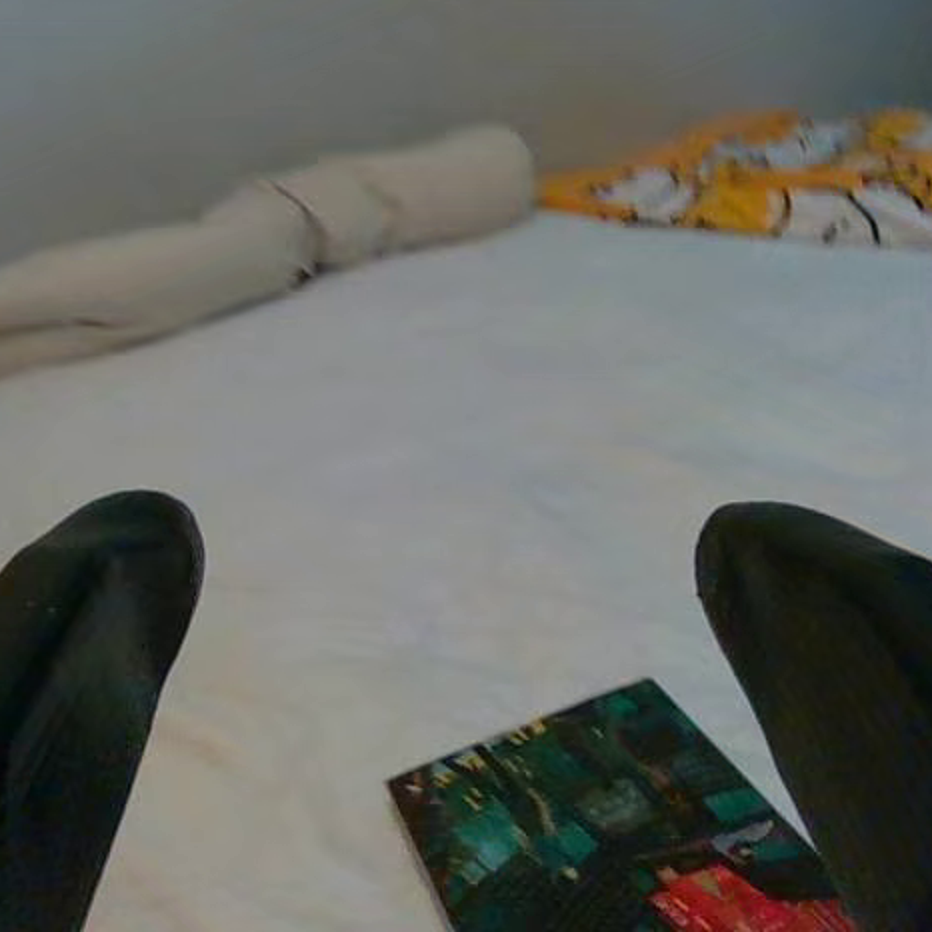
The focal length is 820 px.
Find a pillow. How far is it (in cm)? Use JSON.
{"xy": [905, 181], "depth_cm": 89.2}
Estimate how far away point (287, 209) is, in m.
1.023
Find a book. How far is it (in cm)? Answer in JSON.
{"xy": [603, 817], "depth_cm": 34.4}
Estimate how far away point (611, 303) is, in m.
0.863
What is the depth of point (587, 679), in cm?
42.3
